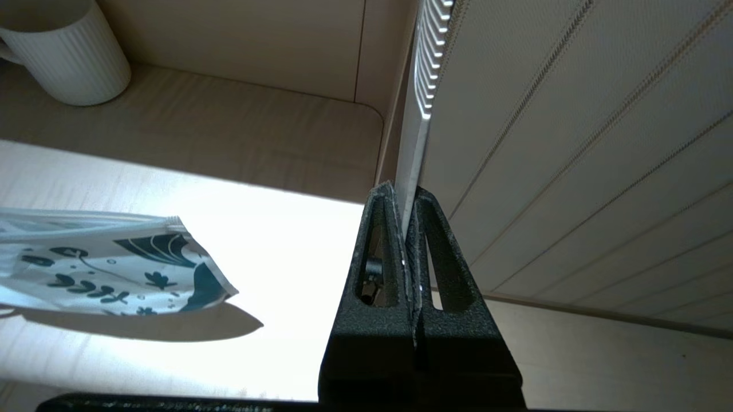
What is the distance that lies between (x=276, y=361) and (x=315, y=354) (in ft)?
0.11

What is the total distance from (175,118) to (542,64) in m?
0.44

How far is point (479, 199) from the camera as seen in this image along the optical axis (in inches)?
27.85

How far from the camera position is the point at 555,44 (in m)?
0.41

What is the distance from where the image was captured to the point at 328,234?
1.199 feet

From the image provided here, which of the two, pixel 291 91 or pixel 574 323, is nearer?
pixel 291 91

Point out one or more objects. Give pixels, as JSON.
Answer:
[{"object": "bag", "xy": [114, 264]}]

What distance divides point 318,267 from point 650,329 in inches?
49.23

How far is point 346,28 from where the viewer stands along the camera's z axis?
0.35 metres

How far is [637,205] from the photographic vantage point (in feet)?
2.07

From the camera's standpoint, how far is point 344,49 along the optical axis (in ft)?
1.20

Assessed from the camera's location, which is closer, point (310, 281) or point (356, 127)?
point (310, 281)

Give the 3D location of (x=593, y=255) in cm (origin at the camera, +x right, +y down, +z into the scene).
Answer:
(49.9, 11.5, 80.8)

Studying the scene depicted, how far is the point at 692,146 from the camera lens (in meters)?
0.50

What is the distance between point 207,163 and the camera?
0.41 meters

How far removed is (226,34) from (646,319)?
1300 mm

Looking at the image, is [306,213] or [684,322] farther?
[684,322]

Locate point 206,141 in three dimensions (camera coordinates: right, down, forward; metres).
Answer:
(-0.184, -0.071, 0.422)
